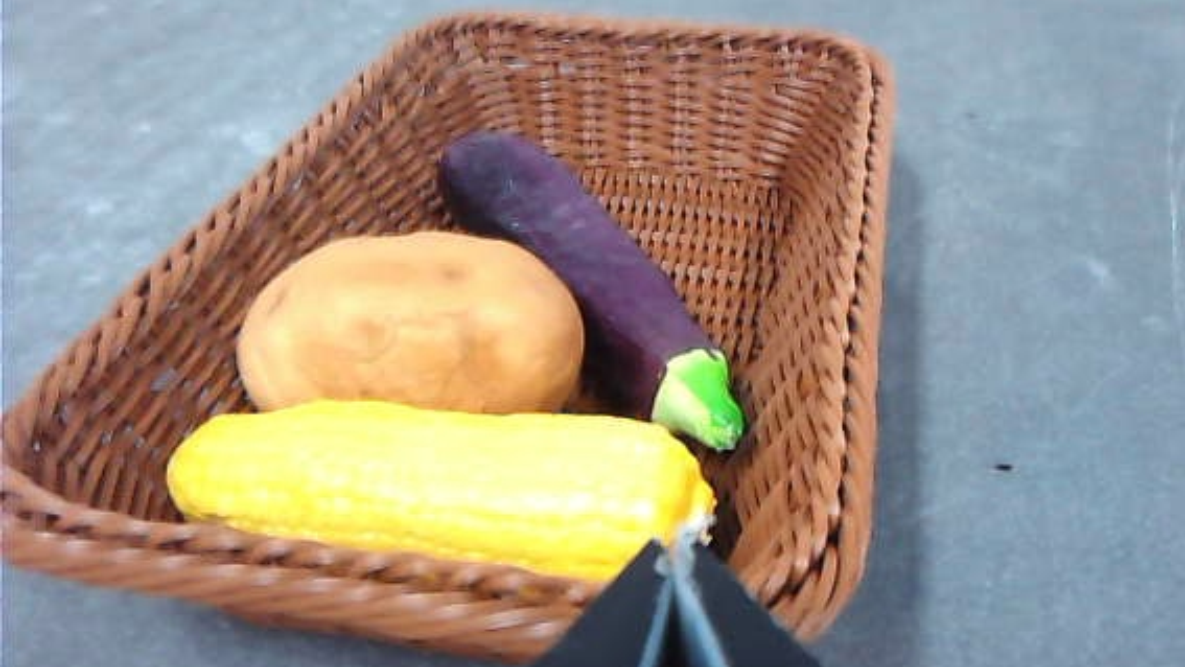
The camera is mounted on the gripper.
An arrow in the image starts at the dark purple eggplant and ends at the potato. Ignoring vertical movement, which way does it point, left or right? Left.
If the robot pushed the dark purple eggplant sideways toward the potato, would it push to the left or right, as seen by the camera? Left.
